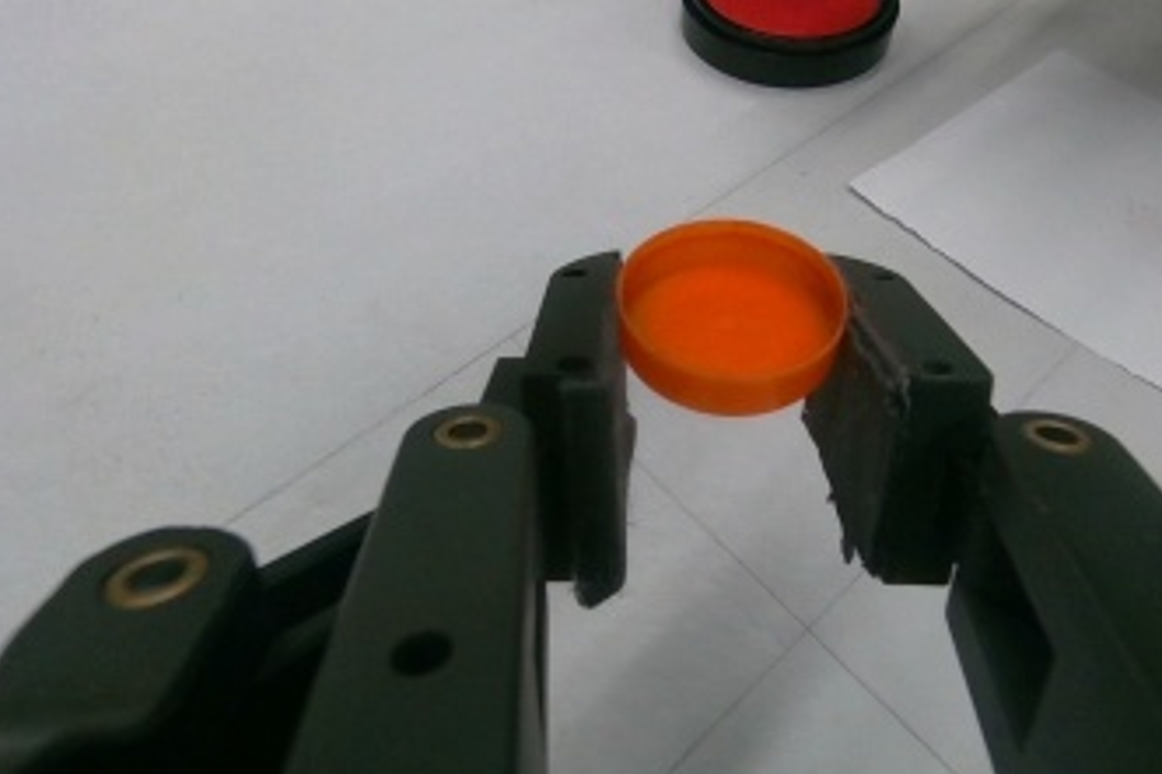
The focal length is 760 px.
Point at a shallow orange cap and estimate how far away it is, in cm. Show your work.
Pixel: (733, 299)
Endpoints: (621, 318), (845, 318)
Size in pixels = 845 - 621 = 224 px
Actual size: about 2.5 cm
Distance from the camera = focal length * actual size / size in pixels = 760 * 2.5 / 224 = 8.5 cm
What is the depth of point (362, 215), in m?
0.198
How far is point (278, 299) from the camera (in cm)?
18.2
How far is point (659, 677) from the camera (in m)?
0.137
